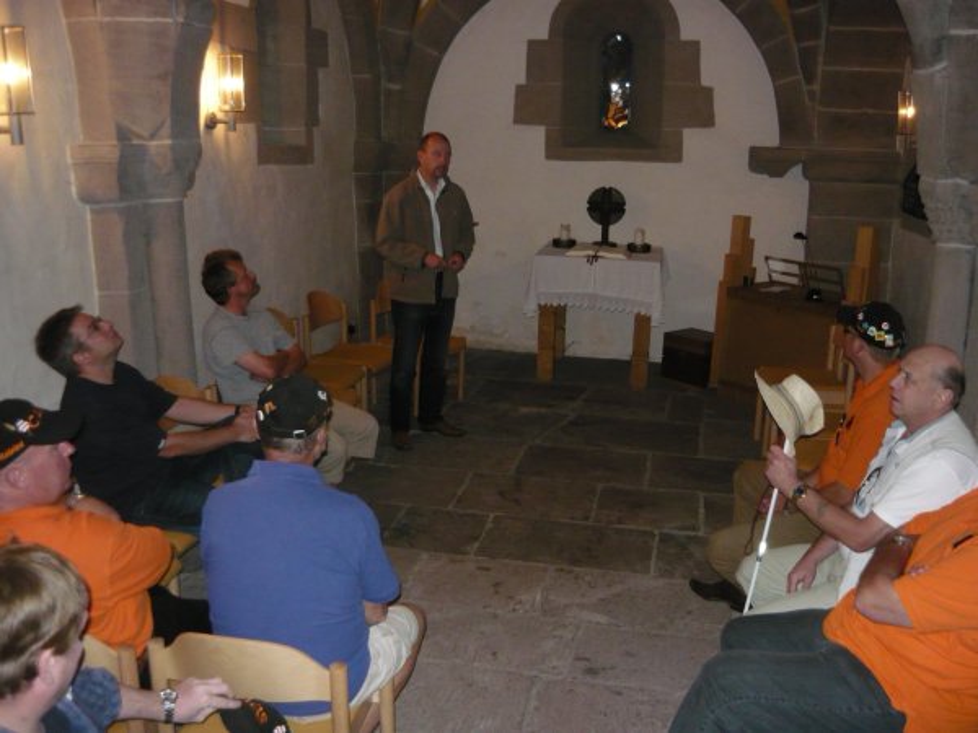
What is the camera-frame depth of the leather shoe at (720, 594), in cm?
361.5
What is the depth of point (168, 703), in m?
1.88
